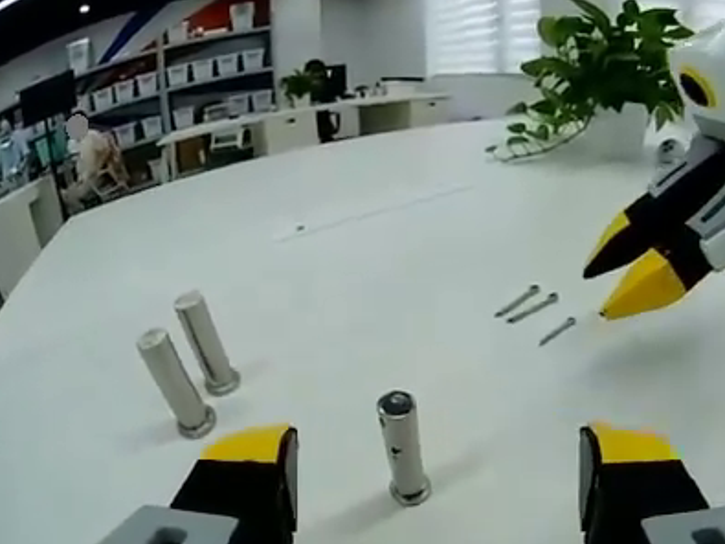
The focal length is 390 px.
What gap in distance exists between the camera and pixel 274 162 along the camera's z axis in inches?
35.15

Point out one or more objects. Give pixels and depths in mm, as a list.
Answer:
- white table (369, 254): 381 mm

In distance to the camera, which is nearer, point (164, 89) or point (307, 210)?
point (307, 210)

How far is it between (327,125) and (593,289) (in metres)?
3.832

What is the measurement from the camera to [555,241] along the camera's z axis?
0.358 metres

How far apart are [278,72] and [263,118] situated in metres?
2.592

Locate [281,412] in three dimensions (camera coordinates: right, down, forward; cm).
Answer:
(-4.9, 8.1, 21.3)

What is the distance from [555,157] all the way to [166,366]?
0.764 m

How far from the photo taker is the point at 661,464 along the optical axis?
6.5 cm

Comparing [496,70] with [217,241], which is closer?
[217,241]

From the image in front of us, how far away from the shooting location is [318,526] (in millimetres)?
147

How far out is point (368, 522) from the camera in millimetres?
146

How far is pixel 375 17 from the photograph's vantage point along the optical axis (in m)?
4.712

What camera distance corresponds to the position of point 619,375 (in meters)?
0.191

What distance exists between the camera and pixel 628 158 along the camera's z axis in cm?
66.8

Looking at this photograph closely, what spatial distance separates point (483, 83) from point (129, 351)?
368.7 centimetres

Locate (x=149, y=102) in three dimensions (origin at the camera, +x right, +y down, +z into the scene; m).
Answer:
(-2.889, -2.129, 4.179)

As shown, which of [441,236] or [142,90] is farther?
[142,90]
